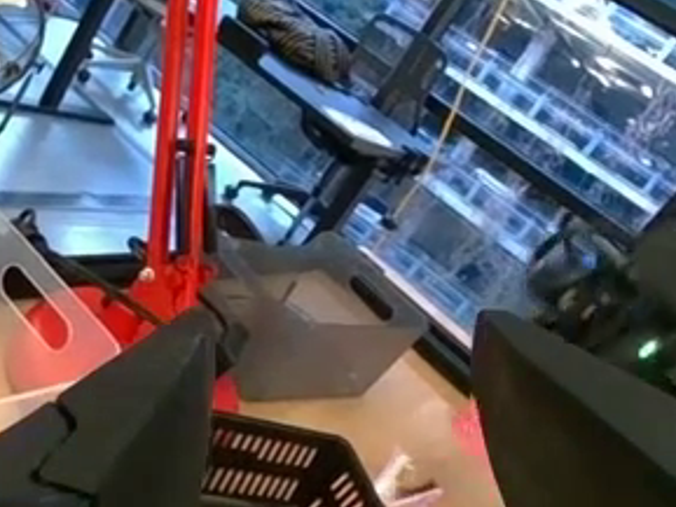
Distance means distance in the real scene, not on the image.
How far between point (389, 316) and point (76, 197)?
6.849 ft

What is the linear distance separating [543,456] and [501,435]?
0.44 inches

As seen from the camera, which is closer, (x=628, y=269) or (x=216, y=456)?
(x=216, y=456)

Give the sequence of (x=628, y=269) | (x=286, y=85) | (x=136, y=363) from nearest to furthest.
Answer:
1. (x=136, y=363)
2. (x=628, y=269)
3. (x=286, y=85)

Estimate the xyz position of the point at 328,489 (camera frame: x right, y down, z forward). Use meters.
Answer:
(-0.007, 0.141, 0.465)

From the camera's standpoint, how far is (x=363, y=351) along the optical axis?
604mm

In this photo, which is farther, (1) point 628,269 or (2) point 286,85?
(2) point 286,85

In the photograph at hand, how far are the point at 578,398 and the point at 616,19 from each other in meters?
3.73

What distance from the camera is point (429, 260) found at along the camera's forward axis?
380.2 cm

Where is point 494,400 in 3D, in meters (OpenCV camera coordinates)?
(0.019, 0.019, 0.099)

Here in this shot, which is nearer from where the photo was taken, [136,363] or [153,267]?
[136,363]

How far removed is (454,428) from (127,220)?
2.22m

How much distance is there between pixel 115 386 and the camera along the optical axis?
0.254 ft

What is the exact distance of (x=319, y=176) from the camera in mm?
3891

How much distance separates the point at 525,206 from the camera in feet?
11.90

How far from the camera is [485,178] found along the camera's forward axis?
3671 millimetres

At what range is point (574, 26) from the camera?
3.48 metres

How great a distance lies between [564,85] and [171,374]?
3.67 m

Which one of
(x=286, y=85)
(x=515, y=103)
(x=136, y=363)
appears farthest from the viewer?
(x=515, y=103)

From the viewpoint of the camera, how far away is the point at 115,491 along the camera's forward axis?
62mm

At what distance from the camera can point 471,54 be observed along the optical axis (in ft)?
11.89

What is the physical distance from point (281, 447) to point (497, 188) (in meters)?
3.33

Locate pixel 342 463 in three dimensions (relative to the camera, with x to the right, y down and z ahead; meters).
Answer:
(0.001, 0.126, 0.466)
